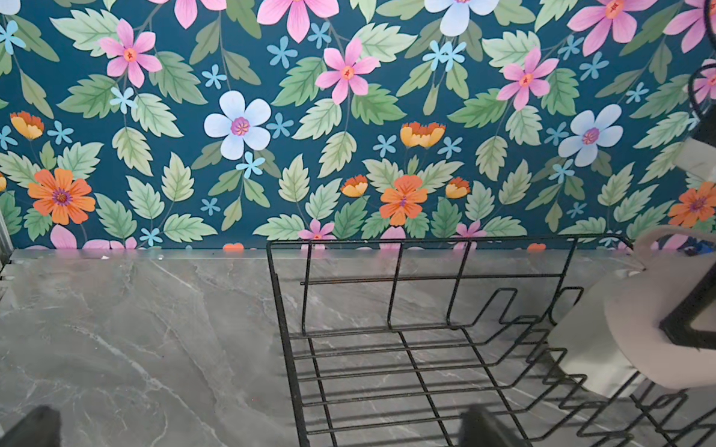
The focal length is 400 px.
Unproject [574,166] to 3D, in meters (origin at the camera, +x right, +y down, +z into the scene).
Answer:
(0.309, -0.082, 0.690)

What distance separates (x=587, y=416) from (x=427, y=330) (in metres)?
0.173

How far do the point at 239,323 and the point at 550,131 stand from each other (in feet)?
1.635

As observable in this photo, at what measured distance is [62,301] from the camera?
442 mm

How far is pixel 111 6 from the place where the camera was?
1.237ft

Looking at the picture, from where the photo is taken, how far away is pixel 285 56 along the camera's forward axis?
1.536ft

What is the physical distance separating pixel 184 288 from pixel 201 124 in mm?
205

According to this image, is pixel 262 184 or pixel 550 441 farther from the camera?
pixel 262 184

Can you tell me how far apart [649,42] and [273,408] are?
621mm

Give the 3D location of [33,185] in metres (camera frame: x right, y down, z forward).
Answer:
(-0.438, -0.046, 0.460)

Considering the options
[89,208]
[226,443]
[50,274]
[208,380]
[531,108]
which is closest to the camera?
[226,443]

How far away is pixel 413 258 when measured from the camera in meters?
0.669

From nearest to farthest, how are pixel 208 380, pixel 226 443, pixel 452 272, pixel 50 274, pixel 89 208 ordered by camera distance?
pixel 226 443 < pixel 208 380 < pixel 50 274 < pixel 89 208 < pixel 452 272

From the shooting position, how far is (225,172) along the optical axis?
53.2 cm

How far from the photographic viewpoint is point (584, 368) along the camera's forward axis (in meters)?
0.497

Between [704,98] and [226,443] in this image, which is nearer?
[226,443]

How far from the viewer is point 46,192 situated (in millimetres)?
470

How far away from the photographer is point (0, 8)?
0.343 meters

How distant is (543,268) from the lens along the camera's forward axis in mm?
710

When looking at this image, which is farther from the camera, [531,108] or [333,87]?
[531,108]

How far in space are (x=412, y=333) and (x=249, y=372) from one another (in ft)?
0.696

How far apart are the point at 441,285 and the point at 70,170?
0.538 m

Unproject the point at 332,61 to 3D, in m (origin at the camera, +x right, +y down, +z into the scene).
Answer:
(-0.034, -0.186, 0.490)
